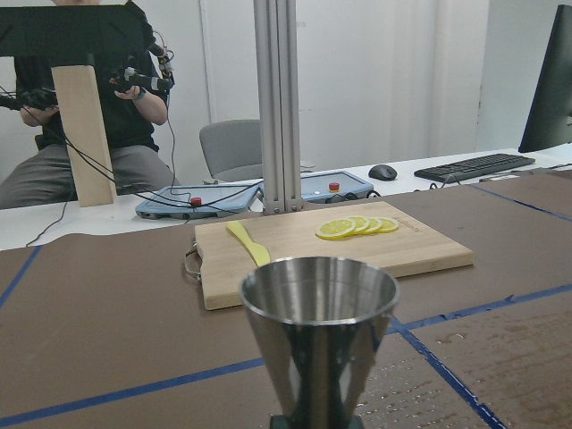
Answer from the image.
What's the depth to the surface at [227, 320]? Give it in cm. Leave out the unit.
42.7
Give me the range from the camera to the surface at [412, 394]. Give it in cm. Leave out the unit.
31.7
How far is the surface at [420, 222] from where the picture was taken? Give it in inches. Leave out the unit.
24.5
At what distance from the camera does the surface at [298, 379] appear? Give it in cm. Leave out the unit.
12.2
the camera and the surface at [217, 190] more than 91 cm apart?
yes
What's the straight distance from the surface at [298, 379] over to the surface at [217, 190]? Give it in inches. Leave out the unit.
43.5
